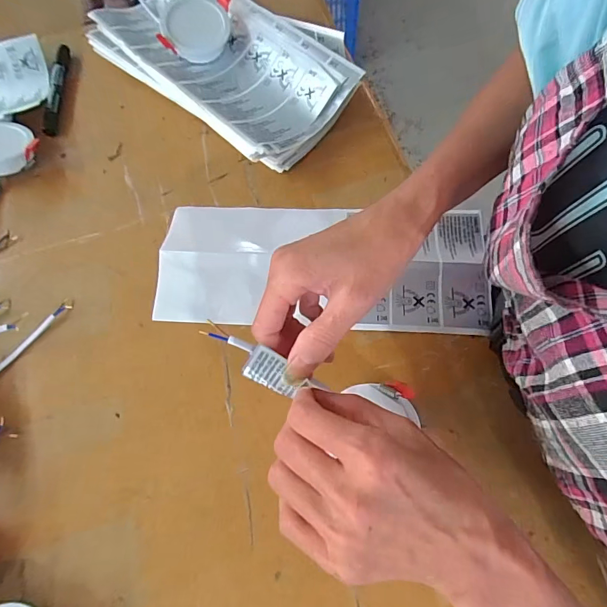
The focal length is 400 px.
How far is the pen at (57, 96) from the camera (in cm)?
47.7
